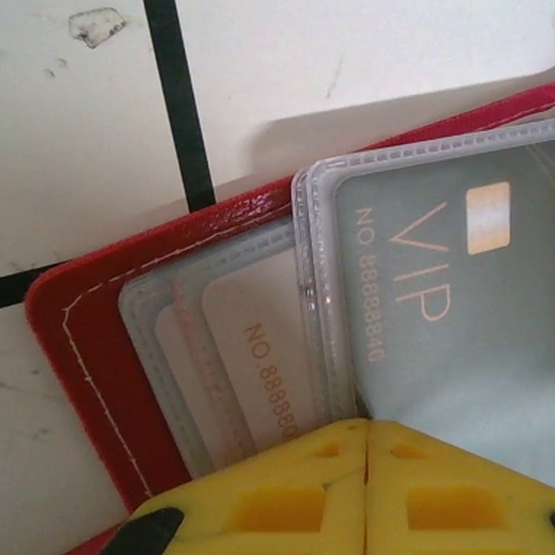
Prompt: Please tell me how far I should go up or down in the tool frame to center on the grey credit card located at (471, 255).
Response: 1.1 inches up

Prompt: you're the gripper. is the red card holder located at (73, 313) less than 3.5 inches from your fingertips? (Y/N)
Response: Y

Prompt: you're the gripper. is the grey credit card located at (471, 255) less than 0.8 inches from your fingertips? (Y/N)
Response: N

